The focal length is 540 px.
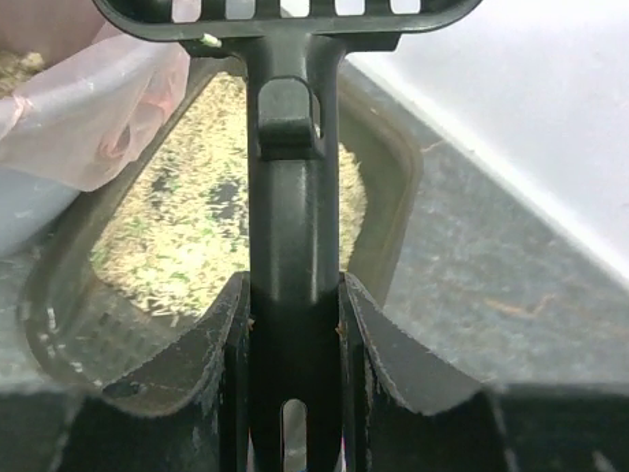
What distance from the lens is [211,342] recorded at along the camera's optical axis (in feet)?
0.318

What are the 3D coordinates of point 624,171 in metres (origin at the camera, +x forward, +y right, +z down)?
(0.660, 0.382, -0.080)

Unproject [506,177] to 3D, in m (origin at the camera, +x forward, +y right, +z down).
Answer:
(0.723, 0.259, -0.080)

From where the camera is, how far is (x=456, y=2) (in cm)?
13.0

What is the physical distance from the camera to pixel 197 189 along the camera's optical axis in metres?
0.505

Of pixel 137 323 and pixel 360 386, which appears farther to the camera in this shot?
pixel 137 323

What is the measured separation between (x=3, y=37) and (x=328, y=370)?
0.442 metres

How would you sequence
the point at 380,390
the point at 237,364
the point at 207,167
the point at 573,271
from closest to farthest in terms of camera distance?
1. the point at 380,390
2. the point at 237,364
3. the point at 207,167
4. the point at 573,271

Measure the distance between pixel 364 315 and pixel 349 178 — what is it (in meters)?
0.477

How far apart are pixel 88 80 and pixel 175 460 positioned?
0.192 meters

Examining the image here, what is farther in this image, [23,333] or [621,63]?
[621,63]

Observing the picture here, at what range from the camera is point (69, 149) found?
0.232 m

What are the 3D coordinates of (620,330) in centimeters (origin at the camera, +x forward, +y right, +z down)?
(73.7, 41.7, 12.8)

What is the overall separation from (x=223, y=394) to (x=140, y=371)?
0.014 meters

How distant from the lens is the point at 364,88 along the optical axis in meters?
0.656

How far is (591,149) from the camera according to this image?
2.146ft

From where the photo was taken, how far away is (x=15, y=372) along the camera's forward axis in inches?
15.62

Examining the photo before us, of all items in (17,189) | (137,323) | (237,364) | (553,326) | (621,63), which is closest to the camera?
(237,364)

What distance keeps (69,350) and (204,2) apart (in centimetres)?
28.7

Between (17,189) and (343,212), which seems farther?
(343,212)

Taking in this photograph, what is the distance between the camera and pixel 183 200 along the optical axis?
0.496m

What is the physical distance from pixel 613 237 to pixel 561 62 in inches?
11.52

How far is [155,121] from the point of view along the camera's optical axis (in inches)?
12.07
